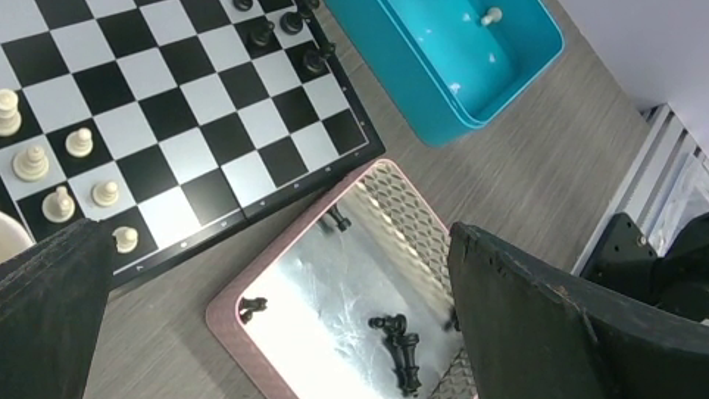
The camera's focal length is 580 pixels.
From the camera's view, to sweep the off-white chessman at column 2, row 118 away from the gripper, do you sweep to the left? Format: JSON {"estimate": "yes"}
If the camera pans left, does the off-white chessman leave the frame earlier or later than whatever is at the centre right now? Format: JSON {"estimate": "later"}
